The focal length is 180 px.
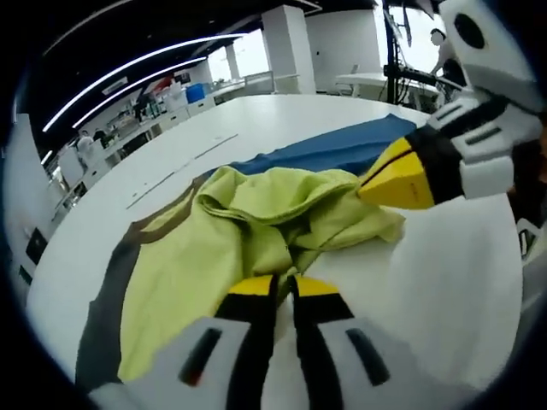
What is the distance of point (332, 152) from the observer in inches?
9.95

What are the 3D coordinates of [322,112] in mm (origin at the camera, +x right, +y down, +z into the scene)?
(108, -233, 425)

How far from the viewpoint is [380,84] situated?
134.1 centimetres

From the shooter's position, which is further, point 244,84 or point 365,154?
point 244,84

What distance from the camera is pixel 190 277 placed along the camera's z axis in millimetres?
124

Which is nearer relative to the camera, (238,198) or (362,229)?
(362,229)

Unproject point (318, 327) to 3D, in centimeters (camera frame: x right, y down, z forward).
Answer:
(1.6, 5.3, 6.1)

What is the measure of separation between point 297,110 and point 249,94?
2.320 meters

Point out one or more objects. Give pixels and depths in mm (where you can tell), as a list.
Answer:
- yellow-green garment (248, 231): 148 mm
- white tabletop (427, 282)

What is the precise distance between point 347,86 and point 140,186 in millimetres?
2951

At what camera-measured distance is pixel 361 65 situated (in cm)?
315.0

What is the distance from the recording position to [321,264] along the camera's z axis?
0.424 feet

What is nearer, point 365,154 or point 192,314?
point 192,314

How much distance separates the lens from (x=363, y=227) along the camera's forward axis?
12.4cm

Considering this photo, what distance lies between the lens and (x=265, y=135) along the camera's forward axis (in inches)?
13.83

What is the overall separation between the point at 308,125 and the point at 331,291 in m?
0.345

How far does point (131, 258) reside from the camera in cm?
15.5

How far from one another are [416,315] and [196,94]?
2.738 meters
